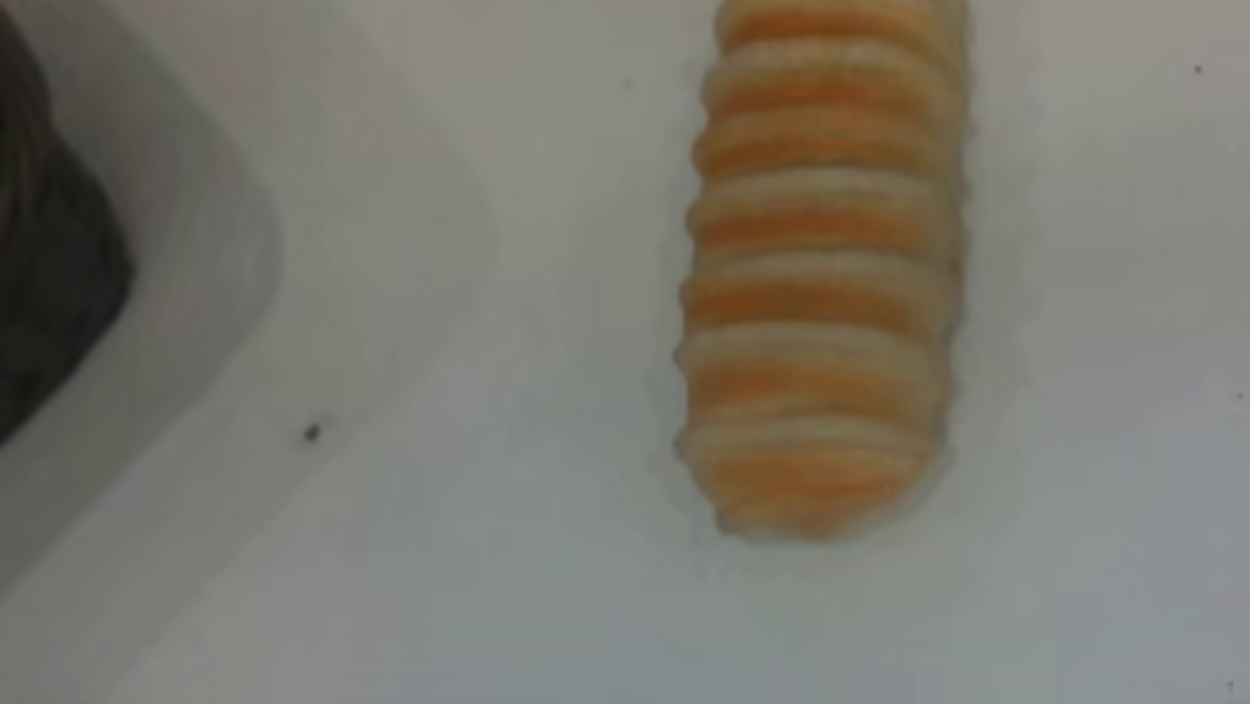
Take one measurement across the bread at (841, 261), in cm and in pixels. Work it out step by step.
Real size ≈ 6.1 cm
Opposite edges: (693, 251), (960, 269)
Size in the image = √((960 - 693)² + (269 - 251)²) = 268 px
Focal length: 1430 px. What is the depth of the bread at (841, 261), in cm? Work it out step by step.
Depth = focal length · real size / size in the image = 1430 · 6.1 / 268 = 32.5 cm
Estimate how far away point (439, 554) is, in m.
0.37
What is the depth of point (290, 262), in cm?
39.2
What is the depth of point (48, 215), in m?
0.35
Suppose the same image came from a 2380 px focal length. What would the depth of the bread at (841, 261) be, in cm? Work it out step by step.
Depth = focal length · real size / size in the image = 2380 · 6.1 / 268 = 54.2 cm
